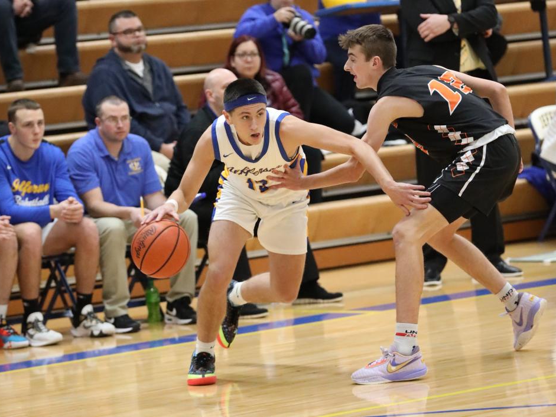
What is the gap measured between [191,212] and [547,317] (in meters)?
3.32

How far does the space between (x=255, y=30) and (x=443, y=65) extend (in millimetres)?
3081

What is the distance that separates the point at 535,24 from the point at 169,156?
743 cm

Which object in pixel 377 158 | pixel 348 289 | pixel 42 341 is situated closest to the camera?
pixel 377 158

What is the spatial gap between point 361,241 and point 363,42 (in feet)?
26.7

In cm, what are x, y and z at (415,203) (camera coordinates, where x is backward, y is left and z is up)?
(-782, -60, 2)

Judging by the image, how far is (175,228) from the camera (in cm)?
866

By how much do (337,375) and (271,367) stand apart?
2.48ft

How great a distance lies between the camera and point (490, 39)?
53.3ft

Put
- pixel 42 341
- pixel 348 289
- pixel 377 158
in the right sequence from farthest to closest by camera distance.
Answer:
pixel 348 289, pixel 42 341, pixel 377 158

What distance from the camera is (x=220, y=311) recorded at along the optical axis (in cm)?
864

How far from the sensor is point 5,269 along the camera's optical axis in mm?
11607

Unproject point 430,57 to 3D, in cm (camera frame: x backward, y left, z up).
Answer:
(-1342, -115, 114)

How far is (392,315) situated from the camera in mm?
11516

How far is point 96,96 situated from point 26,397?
6.08 m

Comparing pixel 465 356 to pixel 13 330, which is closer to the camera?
pixel 465 356

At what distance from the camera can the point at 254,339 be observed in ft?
35.9

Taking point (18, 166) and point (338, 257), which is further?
point (338, 257)

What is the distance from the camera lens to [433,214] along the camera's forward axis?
26.9 ft

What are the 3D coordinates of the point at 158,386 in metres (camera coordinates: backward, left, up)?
(-8.64, 0.58, -0.87)

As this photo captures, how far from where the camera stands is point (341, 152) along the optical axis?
821cm

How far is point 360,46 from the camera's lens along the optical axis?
27.7ft

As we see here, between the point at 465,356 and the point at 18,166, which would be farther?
the point at 18,166
